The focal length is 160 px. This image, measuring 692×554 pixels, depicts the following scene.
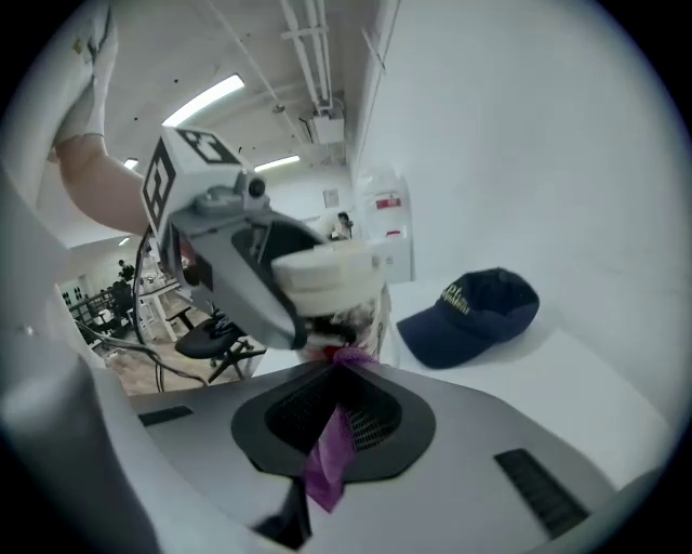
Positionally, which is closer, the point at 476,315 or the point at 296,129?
the point at 476,315

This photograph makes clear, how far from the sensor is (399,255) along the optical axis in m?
1.075

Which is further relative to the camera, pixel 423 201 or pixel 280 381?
pixel 423 201

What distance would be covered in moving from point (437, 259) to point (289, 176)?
194.21 inches

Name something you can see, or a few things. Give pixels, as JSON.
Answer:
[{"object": "purple cloth", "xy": [330, 449]}]

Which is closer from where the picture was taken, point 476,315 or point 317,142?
point 476,315

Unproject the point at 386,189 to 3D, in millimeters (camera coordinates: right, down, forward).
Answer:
(282, -579, 1001)

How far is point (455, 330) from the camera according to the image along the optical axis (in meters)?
0.210

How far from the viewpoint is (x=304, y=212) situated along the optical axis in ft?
15.246

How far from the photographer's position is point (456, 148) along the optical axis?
0.444 m

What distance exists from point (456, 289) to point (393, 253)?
0.868 meters

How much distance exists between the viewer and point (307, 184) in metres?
4.348

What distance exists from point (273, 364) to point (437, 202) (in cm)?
87.3

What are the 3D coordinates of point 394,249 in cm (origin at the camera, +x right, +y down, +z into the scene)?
(33.4, -18.2, 106.3)

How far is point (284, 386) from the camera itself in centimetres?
6.8

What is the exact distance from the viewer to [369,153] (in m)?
1.778

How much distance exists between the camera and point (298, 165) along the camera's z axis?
4.121 metres

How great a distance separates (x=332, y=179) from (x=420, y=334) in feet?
16.539
